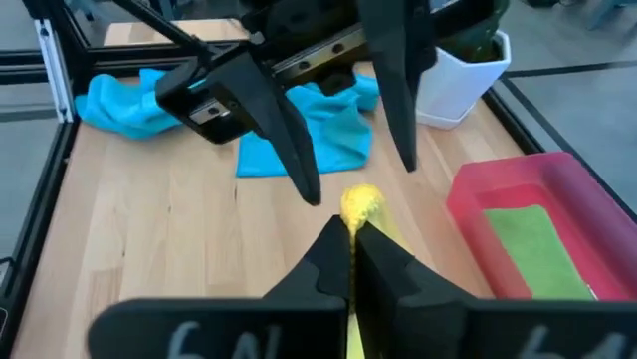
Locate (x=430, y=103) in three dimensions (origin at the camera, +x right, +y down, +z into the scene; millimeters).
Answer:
(185, -127, 534)

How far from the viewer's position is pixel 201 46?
576mm

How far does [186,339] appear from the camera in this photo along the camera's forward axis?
1.40 inches

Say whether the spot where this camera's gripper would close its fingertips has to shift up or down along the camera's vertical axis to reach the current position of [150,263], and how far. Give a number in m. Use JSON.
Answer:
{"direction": "down", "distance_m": 0.082}

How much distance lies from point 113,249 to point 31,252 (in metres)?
0.090

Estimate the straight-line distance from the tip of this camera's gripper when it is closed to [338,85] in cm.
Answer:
11.6

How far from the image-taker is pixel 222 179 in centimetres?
46.7

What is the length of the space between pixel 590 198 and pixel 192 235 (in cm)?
54.2

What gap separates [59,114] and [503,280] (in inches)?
26.39

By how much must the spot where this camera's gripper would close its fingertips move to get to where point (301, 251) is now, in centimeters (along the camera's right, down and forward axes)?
(-3.3, 7.3, 30.3)

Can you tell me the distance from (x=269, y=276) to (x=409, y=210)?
0.218 meters

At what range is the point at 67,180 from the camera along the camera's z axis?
1.450ft

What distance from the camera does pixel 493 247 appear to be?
0.386 meters

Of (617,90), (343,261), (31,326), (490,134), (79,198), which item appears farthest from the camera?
(617,90)

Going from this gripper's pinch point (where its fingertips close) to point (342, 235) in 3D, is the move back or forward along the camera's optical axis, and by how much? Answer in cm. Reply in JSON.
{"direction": "back", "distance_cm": 2.2}

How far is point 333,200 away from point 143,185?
26.7cm

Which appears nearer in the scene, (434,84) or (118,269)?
(118,269)

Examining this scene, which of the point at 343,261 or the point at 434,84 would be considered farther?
the point at 434,84

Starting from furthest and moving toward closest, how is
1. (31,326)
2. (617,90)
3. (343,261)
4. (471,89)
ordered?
(617,90), (471,89), (31,326), (343,261)

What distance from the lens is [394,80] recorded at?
0.437 feet

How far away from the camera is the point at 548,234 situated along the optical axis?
0.410 m

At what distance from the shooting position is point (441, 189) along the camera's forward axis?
493mm

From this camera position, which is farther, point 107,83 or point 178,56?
point 178,56

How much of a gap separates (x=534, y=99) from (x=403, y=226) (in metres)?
2.280

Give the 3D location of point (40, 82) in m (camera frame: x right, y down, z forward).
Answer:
(-0.470, -0.165, 0.539)

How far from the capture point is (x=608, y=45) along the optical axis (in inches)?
105.57

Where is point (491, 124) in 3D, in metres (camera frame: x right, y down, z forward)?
(0.319, -0.104, 0.594)
